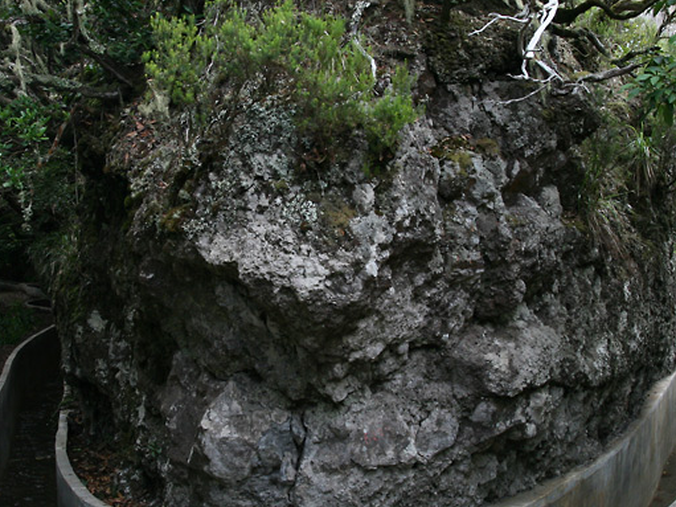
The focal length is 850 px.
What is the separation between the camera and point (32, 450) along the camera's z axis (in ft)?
36.9

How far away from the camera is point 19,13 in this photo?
9.19 meters

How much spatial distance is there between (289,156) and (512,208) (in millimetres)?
2277

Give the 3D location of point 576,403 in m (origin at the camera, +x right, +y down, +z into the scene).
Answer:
(2.18, 1.37, 7.93)

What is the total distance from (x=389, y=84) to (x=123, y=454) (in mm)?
4244

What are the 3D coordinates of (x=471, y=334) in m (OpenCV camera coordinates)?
(1.11, 0.67, 7.16)

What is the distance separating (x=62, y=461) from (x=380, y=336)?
3.68 meters

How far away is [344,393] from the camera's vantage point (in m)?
6.60

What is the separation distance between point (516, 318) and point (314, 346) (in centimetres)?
203

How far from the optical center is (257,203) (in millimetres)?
6440

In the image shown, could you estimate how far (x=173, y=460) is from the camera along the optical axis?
6.89 metres

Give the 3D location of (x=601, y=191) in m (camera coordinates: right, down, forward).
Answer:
(2.84, -0.67, 9.36)

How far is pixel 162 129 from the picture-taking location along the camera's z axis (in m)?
7.71

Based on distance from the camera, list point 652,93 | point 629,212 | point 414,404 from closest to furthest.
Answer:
point 652,93 → point 414,404 → point 629,212

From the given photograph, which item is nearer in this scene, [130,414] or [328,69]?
[328,69]

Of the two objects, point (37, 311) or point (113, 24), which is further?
point (37, 311)

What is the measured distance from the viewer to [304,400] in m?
6.68

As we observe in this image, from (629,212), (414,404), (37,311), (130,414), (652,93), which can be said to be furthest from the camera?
(37,311)

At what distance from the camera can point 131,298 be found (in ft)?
26.5

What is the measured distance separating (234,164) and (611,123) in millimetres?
4810

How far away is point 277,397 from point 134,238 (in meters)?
1.79

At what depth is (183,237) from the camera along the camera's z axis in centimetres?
653

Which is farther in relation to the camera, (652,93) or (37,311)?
(37,311)
